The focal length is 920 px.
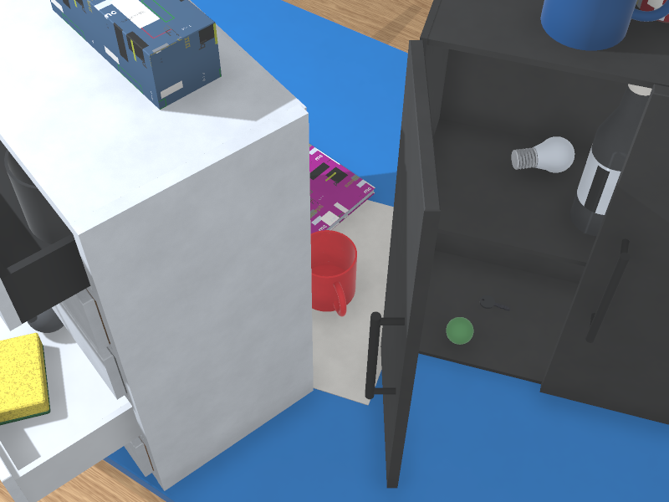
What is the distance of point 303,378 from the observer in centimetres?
125.8

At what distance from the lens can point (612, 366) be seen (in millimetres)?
1204

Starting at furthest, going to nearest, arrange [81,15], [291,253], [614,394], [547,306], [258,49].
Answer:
[258,49] > [547,306] > [614,394] > [291,253] > [81,15]

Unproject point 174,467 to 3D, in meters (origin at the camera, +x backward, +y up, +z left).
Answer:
(-1.183, -0.278, 0.206)

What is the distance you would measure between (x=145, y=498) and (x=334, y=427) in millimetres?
1068

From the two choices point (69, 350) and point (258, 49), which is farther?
point (258, 49)

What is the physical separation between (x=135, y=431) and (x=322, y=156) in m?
0.629

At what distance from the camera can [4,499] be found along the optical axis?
2173 millimetres

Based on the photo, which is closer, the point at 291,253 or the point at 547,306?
the point at 291,253

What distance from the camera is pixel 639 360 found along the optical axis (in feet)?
3.864

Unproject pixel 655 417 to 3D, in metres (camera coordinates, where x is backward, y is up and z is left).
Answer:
(-1.267, -0.229, -0.442)

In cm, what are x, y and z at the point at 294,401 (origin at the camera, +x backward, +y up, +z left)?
(-128.7, -21.0, 5.6)

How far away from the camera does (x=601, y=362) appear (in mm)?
1205

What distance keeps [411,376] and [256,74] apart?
0.355 meters

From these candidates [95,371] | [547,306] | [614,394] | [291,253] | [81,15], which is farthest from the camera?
[547,306]

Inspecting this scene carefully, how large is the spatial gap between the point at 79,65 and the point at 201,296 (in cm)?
26.4

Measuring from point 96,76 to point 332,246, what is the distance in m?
0.566

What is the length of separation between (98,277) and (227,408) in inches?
15.14

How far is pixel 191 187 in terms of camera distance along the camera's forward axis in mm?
840

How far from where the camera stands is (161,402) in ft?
3.462

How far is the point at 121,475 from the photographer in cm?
221.2

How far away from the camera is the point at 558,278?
4.650 ft
